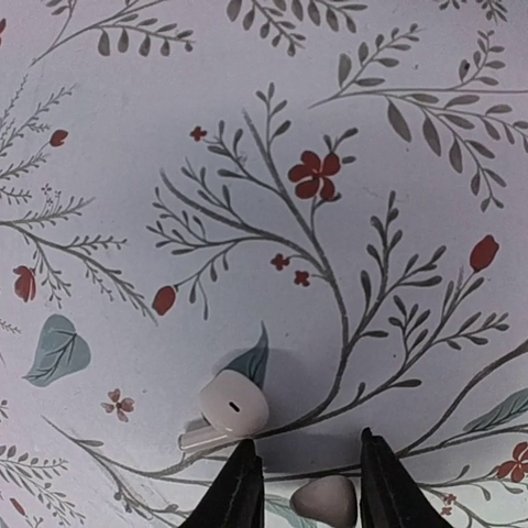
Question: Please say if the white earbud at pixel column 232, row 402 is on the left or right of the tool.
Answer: I'm going with left.

